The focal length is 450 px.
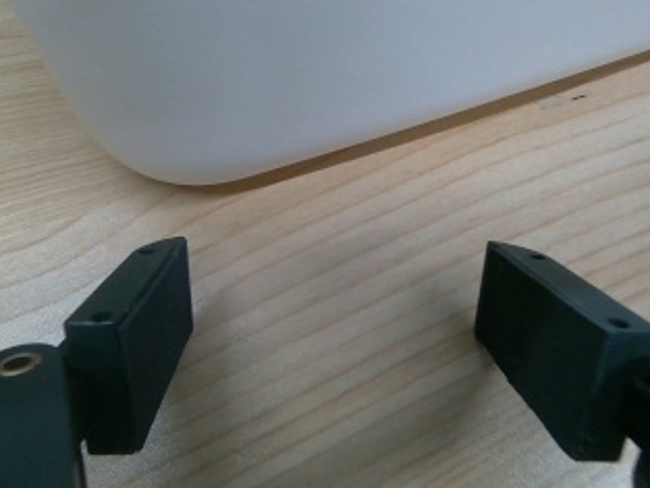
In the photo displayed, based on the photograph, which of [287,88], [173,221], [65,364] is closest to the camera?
[65,364]

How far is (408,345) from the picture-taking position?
4.17 inches

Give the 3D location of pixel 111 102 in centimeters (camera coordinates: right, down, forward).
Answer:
(-4.4, -2.9, 8.9)

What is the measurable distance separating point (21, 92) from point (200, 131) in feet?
0.277

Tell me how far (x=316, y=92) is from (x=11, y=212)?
3.44 inches

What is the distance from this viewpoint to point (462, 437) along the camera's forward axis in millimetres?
97

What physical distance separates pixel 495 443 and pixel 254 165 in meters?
0.082

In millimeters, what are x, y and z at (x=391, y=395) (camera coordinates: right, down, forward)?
(14, 33, 100)

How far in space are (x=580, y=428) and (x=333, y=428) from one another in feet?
0.152

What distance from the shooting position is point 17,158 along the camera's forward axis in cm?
12.3

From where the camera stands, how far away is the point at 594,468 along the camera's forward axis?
91 mm

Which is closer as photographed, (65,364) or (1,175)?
(65,364)

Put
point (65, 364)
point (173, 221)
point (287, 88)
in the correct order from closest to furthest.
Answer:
point (65, 364) < point (287, 88) < point (173, 221)

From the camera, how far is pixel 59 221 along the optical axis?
4.51 inches

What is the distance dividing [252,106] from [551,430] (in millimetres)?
81

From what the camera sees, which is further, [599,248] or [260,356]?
[599,248]

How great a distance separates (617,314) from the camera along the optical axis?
0.221 feet

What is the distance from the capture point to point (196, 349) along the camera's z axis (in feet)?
0.333

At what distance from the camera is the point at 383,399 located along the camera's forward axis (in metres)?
0.100

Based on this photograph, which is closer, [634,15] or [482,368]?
[482,368]

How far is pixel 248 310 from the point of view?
107mm

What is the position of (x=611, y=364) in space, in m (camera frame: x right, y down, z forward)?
(0.039, 0.017, 0.065)
